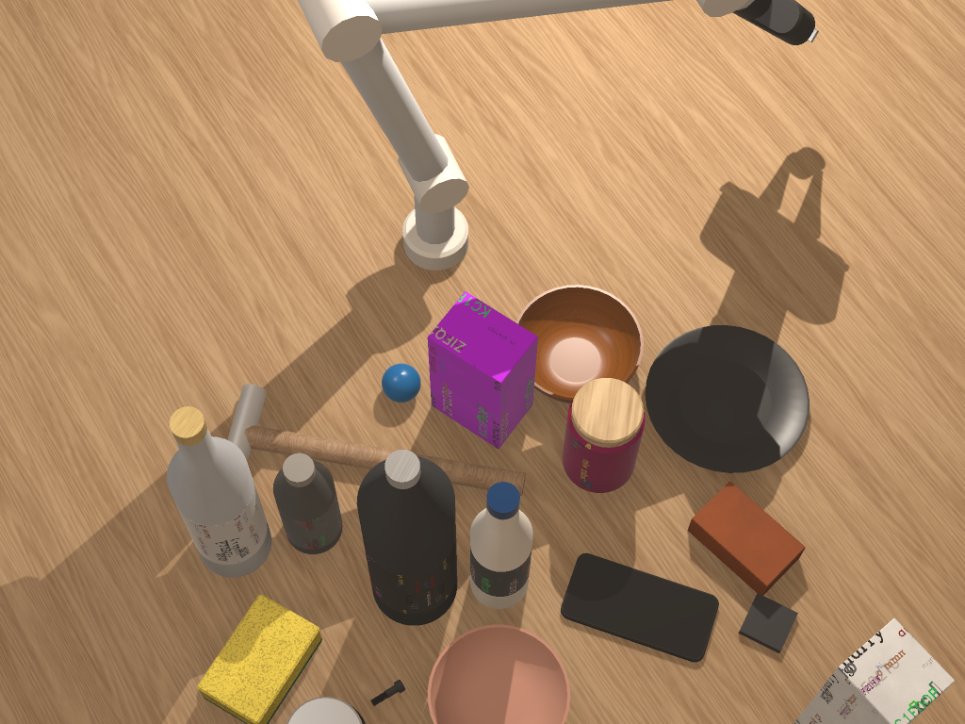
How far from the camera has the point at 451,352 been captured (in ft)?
4.925

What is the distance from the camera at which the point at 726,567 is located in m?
1.570

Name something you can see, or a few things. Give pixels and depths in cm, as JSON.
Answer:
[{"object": "box", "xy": [745, 538], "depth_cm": 154.7}]

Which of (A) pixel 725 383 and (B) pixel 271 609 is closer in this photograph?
(B) pixel 271 609

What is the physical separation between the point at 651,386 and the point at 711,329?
99 millimetres

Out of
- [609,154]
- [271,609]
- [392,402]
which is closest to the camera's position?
[271,609]

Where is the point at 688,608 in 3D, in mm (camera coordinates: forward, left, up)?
(1541, -210, -251)

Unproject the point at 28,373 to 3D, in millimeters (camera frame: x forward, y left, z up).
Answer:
(1667, 500, -13)

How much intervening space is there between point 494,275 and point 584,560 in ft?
1.172

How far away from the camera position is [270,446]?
1607mm

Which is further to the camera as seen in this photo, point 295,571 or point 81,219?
point 81,219

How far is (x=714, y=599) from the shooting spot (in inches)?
60.84

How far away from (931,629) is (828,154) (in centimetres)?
58.6

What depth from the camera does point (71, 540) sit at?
1.579 metres

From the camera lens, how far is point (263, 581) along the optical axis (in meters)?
1.560

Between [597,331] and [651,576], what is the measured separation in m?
0.290

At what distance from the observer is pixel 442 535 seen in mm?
1350

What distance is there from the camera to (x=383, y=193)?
5.829 feet
